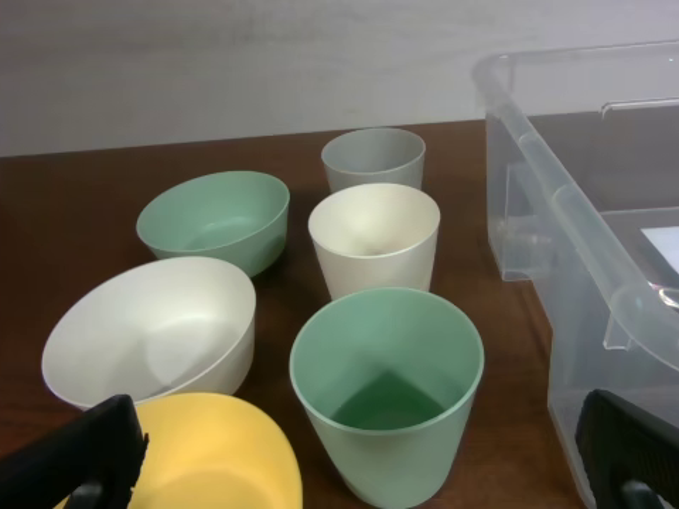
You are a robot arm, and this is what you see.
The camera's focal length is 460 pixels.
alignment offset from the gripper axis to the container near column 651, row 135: 21 centimetres to the right, 0 centimetres up
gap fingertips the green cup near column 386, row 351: 14 centimetres
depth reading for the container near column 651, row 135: 34 centimetres
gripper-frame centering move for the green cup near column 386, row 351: 1 centimetre to the right, 7 centimetres down
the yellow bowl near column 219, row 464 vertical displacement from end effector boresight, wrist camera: 13 centimetres down
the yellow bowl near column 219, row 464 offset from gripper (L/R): 7 centimetres to the left
